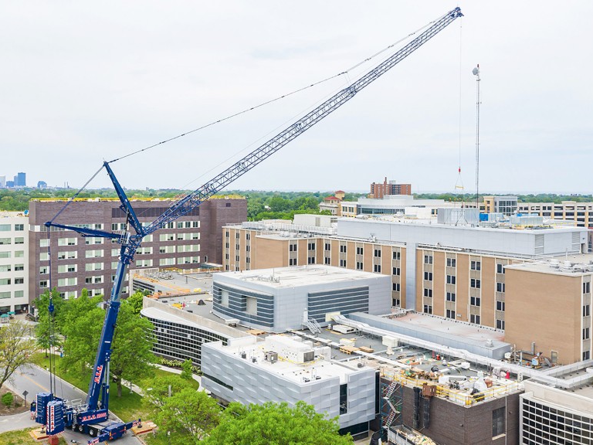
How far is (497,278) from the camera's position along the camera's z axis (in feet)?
223

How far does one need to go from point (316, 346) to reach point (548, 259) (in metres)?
29.1

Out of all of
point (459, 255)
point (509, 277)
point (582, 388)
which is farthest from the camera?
point (459, 255)

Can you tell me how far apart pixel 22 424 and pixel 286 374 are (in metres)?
29.4

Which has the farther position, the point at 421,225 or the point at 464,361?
the point at 421,225

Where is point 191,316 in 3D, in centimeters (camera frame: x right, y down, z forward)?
(-1382, 1239, 7593)

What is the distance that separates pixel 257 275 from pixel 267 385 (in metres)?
27.5

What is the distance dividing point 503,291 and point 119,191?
45407 mm

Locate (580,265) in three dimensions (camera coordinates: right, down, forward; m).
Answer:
(28.24, 4.28, 58.27)

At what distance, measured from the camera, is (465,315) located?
71.3m

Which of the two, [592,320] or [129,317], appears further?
[129,317]

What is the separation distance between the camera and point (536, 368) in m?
54.7

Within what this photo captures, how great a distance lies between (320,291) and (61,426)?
32339 millimetres

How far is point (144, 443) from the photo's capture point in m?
54.0

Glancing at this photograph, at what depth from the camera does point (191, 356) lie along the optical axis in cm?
7512

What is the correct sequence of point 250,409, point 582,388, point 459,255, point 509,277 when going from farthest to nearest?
point 459,255 → point 509,277 → point 582,388 → point 250,409

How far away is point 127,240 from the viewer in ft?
208

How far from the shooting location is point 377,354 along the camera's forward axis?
196 ft

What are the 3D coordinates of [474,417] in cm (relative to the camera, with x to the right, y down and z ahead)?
(1388, 1523, 4547)

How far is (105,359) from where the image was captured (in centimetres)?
5835

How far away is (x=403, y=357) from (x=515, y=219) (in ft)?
94.5

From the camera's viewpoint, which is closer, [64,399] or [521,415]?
[521,415]

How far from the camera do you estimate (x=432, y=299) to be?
75.8 metres
